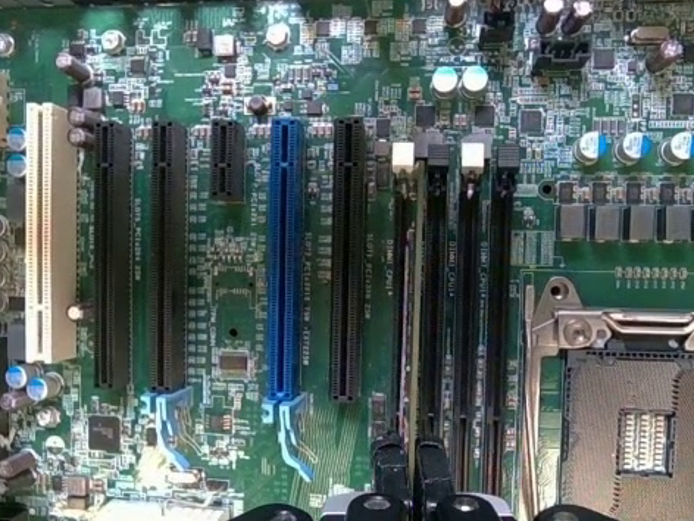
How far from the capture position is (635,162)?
0.18 metres

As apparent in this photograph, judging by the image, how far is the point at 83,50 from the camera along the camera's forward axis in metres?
0.21

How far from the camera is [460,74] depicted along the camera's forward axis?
189 millimetres

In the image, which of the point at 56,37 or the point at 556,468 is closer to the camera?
the point at 556,468

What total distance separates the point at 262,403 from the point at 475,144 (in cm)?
10.9

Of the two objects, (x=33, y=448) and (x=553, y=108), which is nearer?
(x=553, y=108)

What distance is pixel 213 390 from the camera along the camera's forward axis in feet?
0.65

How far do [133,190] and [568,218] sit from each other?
145mm

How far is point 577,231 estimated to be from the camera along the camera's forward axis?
0.18 meters

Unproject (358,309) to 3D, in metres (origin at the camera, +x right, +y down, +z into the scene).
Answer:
(0.004, 0.016, 0.188)

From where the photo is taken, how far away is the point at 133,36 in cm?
20.5

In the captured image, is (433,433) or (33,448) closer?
(433,433)

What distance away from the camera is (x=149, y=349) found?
0.20 metres

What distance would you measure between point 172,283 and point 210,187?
1.38 inches

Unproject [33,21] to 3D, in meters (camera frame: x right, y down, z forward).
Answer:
(-0.111, -0.084, 0.210)

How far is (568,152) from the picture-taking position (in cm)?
18.4

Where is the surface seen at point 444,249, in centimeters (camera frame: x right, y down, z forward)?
(3.1, -0.3, 18.5)

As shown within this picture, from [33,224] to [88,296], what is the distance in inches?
1.17

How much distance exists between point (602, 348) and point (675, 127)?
0.238ft

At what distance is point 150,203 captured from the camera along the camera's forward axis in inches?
7.81

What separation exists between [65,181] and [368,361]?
119 mm
